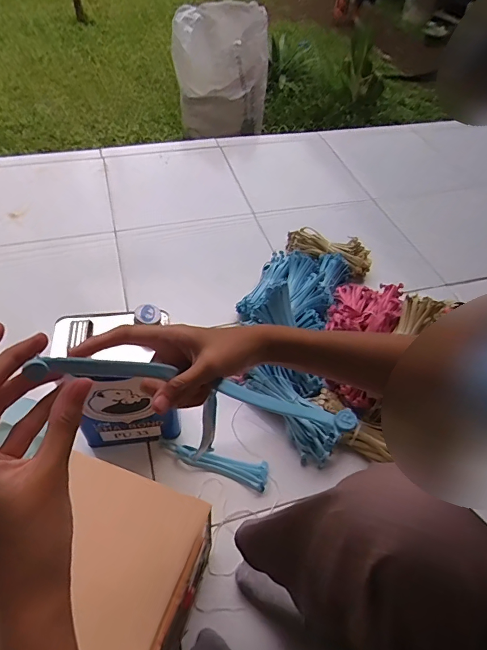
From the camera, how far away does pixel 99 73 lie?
7.325ft

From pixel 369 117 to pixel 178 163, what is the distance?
4.321ft

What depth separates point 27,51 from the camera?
2288 mm

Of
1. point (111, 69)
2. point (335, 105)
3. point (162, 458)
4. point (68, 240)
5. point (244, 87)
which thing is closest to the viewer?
point (162, 458)

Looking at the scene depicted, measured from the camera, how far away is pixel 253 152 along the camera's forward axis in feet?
4.999

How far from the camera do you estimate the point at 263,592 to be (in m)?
0.586

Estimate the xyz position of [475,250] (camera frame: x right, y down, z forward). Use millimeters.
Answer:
(818, -261, 1469)

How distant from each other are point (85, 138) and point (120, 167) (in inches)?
27.81

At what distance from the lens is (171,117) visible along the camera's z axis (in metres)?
1.996

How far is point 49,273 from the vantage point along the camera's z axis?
1.135m

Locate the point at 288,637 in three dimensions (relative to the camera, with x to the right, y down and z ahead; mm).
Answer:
(61, 426, 569)

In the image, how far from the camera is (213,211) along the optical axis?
4.565ft

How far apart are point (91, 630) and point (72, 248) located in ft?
3.117

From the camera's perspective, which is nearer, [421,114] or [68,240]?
[68,240]

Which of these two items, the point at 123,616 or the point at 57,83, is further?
the point at 57,83

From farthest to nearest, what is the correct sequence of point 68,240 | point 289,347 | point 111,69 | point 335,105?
point 111,69, point 335,105, point 68,240, point 289,347

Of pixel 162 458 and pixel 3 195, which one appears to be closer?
pixel 162 458

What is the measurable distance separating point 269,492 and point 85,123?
1912 millimetres

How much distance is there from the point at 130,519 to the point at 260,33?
64.03 inches

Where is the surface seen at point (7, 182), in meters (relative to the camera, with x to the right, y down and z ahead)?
(-0.683, -0.411, 1.204)

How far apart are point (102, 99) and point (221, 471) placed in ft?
6.727

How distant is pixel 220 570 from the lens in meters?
0.627

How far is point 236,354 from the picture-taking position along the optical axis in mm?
328
